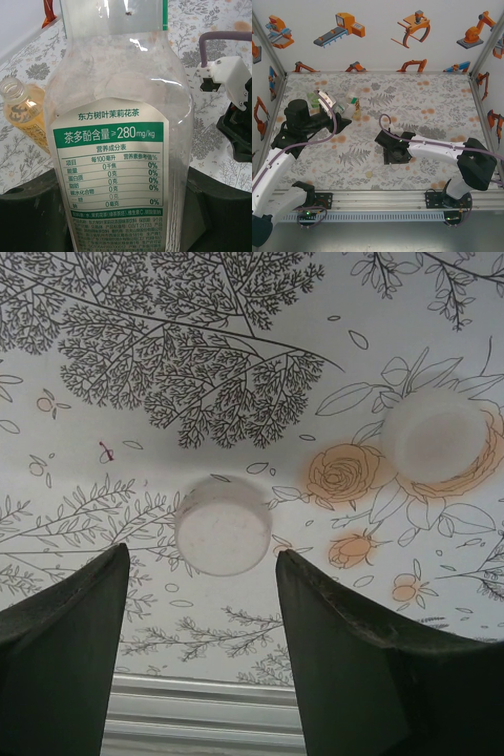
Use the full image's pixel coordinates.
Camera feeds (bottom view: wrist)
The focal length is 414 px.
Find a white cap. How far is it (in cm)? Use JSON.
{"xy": [225, 527], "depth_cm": 16.4}
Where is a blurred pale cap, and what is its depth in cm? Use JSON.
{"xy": [436, 436], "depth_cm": 14.0}
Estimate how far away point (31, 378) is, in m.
0.148
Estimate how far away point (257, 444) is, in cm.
15.8
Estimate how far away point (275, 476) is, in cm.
16.5
